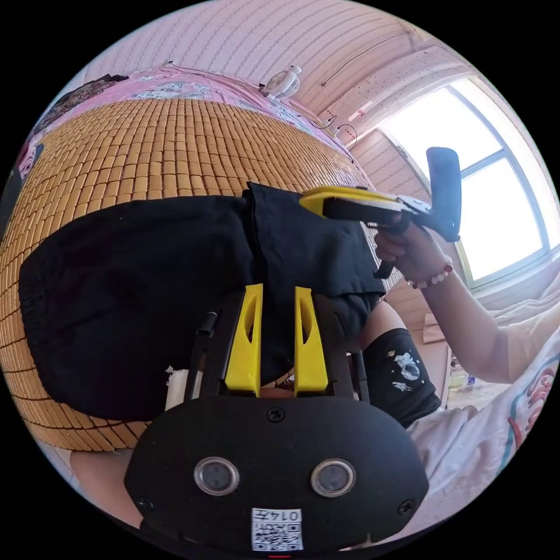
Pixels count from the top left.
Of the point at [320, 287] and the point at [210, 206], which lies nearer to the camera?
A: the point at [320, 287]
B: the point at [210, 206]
B

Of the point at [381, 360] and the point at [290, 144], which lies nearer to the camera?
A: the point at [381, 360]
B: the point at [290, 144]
A

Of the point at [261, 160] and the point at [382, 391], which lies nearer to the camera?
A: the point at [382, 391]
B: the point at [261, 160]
A

